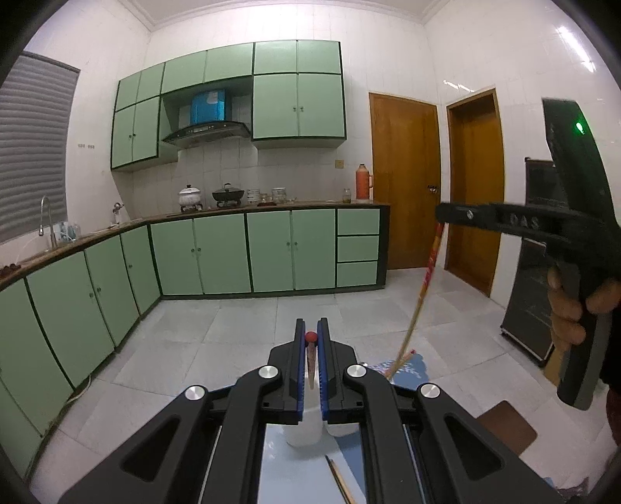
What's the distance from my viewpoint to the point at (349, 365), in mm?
80mm
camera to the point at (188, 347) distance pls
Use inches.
53in
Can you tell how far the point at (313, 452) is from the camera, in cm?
31cm
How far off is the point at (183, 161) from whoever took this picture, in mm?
2104mm
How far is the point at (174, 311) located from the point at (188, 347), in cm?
59cm
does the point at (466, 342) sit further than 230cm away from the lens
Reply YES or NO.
NO
